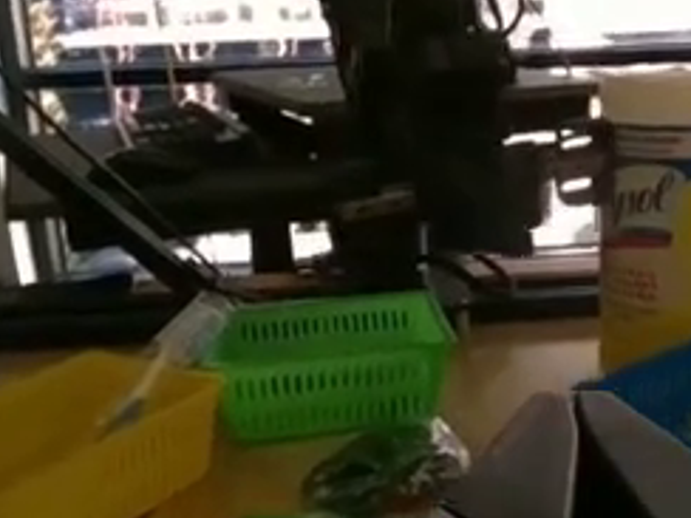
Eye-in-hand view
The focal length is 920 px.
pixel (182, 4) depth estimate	3353 mm
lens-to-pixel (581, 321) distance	738 mm
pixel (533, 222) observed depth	504 mm
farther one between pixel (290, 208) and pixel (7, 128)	pixel (290, 208)
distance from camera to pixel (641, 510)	72 mm
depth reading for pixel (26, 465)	530 mm
